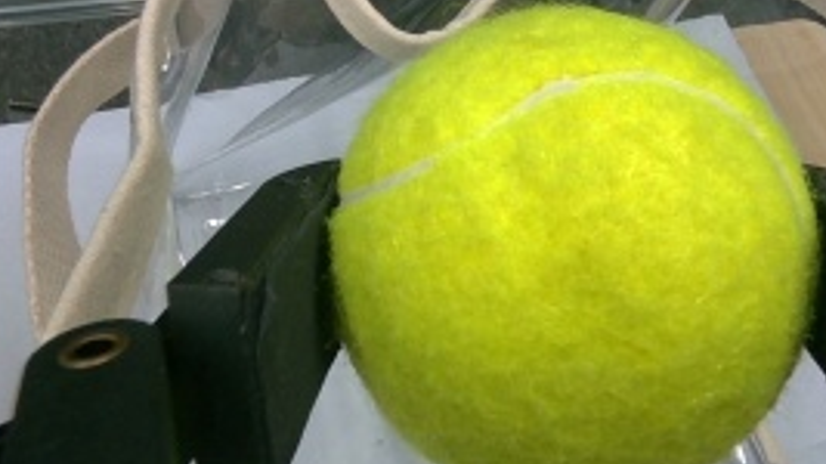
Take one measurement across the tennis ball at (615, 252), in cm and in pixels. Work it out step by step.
Real size ≈ 6.1 cm
Edge pixels: (332, 252), (815, 252)
Size in the image = 815 - 332 = 483 px
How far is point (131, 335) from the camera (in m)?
0.07
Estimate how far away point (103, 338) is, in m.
0.07
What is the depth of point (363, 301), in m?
0.08
